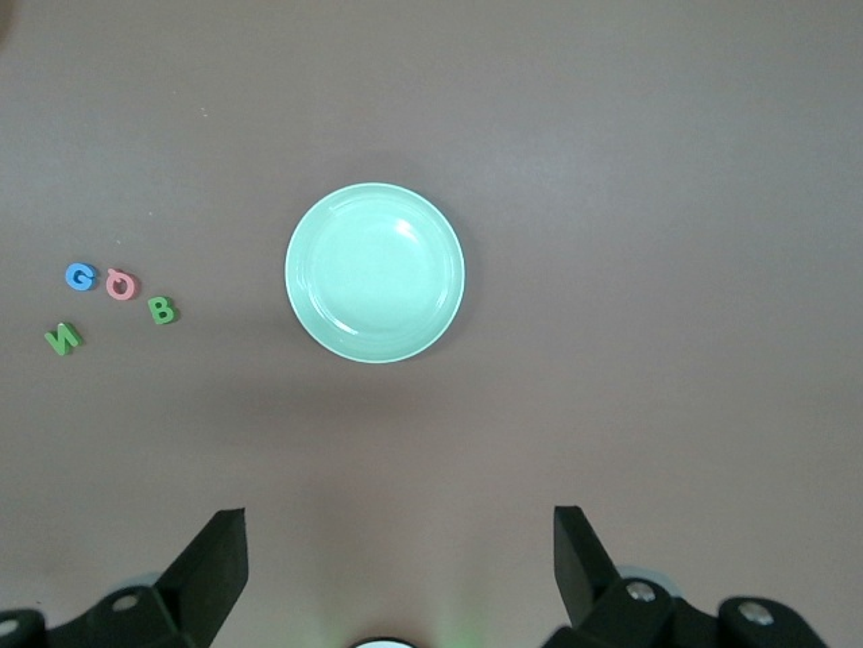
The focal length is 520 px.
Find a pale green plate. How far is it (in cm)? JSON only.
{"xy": [376, 270], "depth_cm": 59.7}
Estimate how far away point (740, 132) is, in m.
0.566
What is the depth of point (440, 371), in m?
0.618
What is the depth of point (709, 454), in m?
0.629
